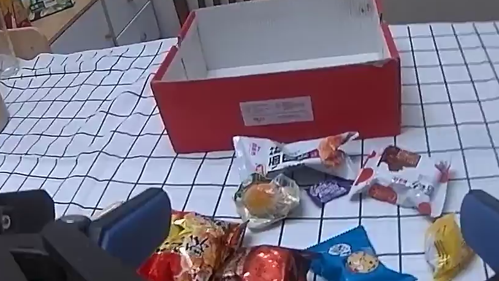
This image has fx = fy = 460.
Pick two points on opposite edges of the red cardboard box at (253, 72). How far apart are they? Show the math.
True size ~ 27.5 cm
Endpoints: (151, 81), (398, 60)
Size in the image = sqrt((398 - 151)**2 + (81 - 60)**2) = 248 px
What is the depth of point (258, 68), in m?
0.706
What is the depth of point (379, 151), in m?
0.497
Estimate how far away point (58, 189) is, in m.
0.511
